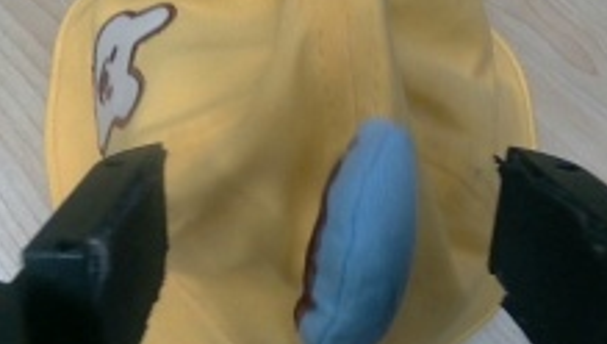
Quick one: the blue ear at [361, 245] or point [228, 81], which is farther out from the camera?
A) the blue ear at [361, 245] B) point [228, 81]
B)
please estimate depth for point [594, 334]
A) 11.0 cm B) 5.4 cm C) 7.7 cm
C)
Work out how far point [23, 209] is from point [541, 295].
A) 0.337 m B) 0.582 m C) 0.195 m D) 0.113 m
C)
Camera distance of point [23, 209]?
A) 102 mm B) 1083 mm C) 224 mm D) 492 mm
C)
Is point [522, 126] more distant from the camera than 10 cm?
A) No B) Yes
B)
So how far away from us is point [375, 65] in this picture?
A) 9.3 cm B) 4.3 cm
A)
